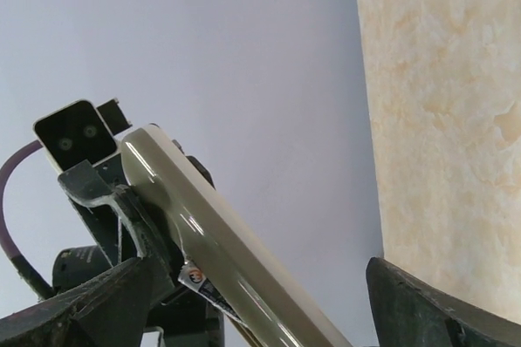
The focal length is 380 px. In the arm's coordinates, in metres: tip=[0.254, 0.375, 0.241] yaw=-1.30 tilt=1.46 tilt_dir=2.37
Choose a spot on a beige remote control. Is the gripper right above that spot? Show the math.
Beige remote control: at (185, 209)
Spot straight below the gripper: right of the picture
Error right in the picture ≈ -0.022 m
Error up in the picture ≈ 0.017 m
Picture right, in the arm's axes = (cos(yaw), sin(yaw)) = (cos(-1.30), sin(-1.30)) = (0.267, -0.964)
Picture up, in the arm's axes = (-sin(yaw), cos(yaw)) = (0.964, 0.267)
Move = error right · picture right + error up · picture up = -0.022 · (0.267, -0.964) + 0.017 · (0.964, 0.267) = (0.011, 0.026) m
Goal = tip + move = (0.254, 0.375) + (0.011, 0.026) = (0.265, 0.401) m
Distance to move = √(0.011² + 0.026²) = 0.028 m
Lined up (within 0.02 m)? 0.028 ≥ 0.02, so no
